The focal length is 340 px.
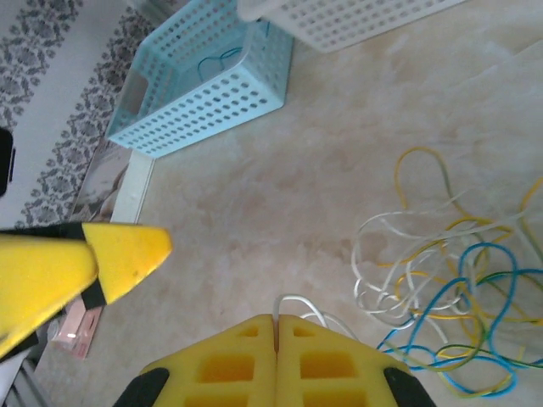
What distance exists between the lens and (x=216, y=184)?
418mm

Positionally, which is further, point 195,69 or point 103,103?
point 103,103

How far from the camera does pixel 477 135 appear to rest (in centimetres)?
23.9

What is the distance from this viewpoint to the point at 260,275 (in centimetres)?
31.7

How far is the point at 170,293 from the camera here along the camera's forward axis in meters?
0.392

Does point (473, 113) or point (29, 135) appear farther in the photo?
point (29, 135)

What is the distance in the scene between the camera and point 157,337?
1.235 feet

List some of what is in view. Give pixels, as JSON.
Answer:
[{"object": "thin blue cable", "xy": [220, 58]}]

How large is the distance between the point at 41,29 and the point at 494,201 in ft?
2.384

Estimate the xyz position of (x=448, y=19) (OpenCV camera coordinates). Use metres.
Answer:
(0.157, -0.167, 0.294)

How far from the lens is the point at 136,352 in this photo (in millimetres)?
390

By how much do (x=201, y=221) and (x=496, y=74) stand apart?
0.323 metres

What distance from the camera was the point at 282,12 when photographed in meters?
0.303

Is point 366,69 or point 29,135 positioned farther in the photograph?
point 29,135

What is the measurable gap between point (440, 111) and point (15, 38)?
66.5cm

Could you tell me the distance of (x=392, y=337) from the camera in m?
0.223

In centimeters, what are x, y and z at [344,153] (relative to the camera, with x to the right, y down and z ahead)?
(6.7, -5.0, 31.1)

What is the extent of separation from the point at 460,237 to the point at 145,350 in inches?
13.62
